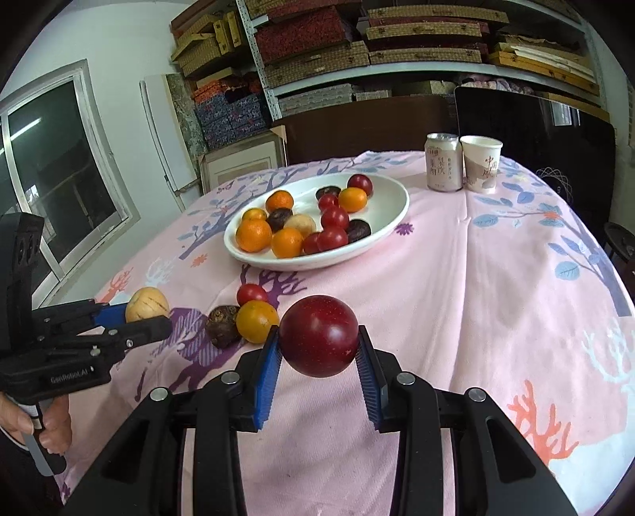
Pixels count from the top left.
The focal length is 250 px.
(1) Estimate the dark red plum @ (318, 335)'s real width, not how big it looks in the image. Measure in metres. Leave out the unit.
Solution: 0.034
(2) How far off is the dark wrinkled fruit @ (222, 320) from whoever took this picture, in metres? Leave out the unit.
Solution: 0.210
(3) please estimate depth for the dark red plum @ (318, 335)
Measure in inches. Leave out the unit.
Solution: 3.8
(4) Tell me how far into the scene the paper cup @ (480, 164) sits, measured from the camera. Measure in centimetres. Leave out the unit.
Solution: 28.3
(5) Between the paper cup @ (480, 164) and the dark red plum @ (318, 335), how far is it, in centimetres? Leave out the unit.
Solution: 35.9
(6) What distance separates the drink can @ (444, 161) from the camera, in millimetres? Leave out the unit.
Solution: 313
